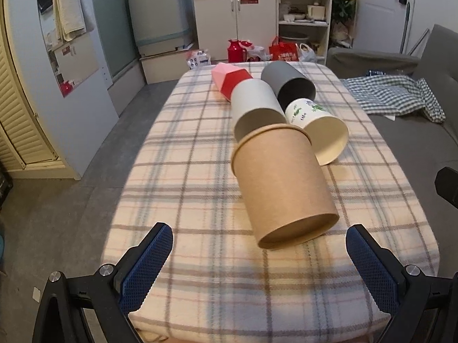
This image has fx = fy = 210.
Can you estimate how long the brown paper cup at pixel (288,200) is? 112 millimetres.
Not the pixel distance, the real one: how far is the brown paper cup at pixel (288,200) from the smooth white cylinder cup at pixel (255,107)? 135 millimetres.
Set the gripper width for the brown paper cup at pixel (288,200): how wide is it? 71 millimetres.
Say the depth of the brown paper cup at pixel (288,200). 152 millimetres.
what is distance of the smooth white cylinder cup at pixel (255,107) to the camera 245 millimetres.
